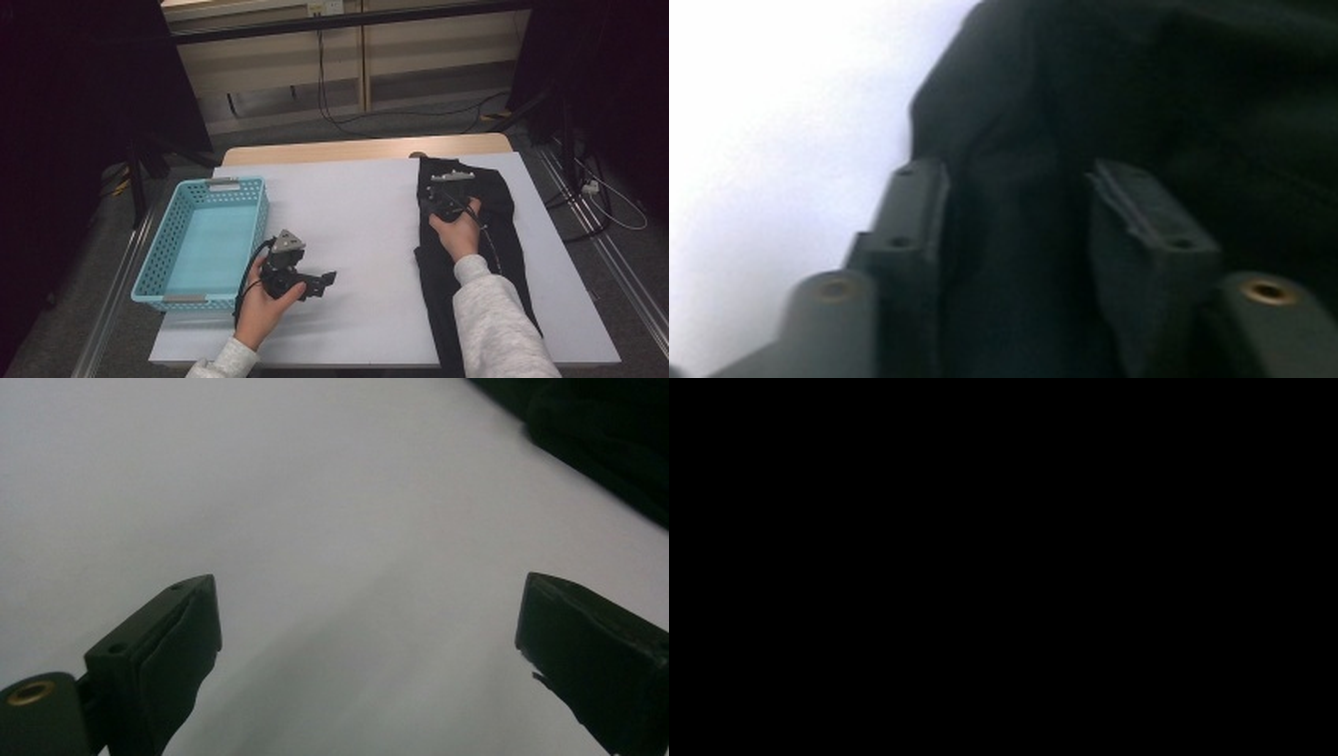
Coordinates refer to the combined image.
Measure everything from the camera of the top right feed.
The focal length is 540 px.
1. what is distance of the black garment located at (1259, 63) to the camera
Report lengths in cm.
14.7 cm
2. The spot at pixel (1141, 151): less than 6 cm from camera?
Nope
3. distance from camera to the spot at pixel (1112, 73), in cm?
13.7 cm
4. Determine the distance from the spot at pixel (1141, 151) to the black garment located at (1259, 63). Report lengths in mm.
46 mm
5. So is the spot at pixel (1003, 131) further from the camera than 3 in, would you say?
Yep
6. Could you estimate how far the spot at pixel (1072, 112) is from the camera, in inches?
5.3 in
